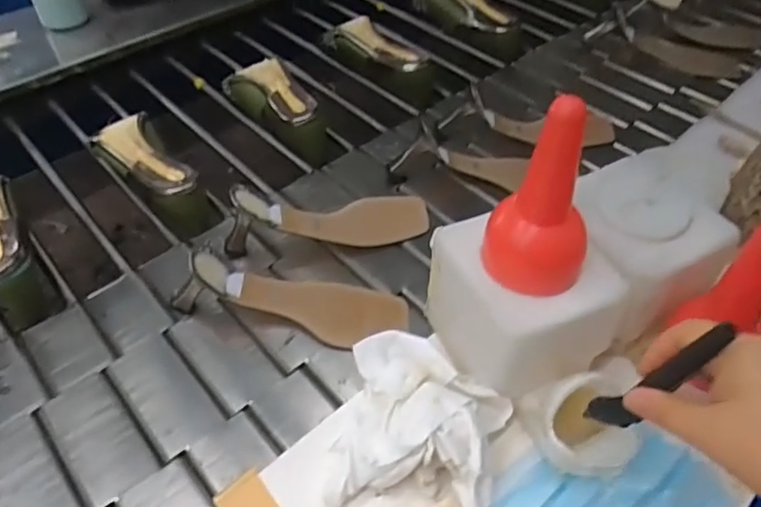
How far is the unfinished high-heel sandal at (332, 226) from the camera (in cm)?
66.3
